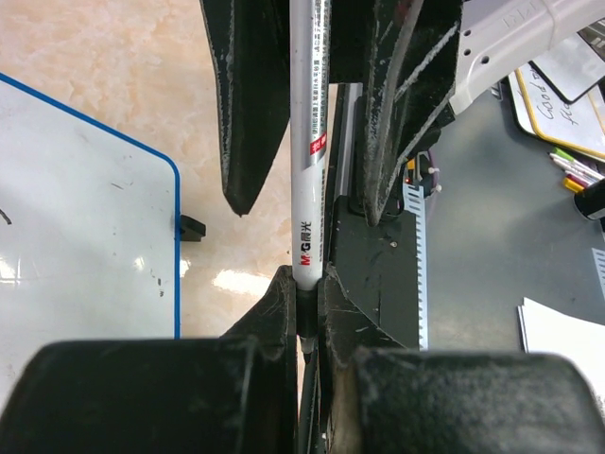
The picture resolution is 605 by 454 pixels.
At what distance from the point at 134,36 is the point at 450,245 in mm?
492

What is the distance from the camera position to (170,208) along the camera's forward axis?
0.356 meters

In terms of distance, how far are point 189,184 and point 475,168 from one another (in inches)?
17.62

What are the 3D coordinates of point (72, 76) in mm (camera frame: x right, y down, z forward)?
(-260, -167, 403)

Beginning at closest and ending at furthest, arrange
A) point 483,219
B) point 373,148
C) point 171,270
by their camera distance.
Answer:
1. point 373,148
2. point 171,270
3. point 483,219

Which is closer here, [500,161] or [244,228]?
[244,228]

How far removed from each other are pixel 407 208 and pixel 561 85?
0.554 m

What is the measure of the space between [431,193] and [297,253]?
461mm

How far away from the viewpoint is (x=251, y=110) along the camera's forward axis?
0.114m

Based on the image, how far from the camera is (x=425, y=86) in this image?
13.6 cm

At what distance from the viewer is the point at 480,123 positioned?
65.1 cm

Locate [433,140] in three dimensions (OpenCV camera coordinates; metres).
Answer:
(0.142, -0.098, 0.414)

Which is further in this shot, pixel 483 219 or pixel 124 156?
pixel 483 219

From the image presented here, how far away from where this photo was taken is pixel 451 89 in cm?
13.7

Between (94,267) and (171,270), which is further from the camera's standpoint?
(171,270)

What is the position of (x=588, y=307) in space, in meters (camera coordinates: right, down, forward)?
(0.429, 0.122, 0.557)

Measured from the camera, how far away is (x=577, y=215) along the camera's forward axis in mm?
645

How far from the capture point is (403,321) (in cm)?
42.8

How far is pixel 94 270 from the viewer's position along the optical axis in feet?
0.882

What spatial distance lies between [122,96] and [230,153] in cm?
37.9

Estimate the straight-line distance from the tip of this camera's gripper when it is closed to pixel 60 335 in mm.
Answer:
188

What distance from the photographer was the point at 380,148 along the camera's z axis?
0.333 feet

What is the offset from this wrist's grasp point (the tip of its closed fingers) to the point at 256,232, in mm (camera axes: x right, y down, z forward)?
(-57, -14, 263)

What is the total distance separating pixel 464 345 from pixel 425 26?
16.42 inches

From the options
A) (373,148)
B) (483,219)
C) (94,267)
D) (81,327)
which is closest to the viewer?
(373,148)

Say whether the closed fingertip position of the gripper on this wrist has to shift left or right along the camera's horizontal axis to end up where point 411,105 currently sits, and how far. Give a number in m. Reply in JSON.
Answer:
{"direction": "right", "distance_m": 0.037}

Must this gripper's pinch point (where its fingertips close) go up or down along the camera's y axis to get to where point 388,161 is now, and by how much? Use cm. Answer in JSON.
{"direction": "up", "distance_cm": 3.9}
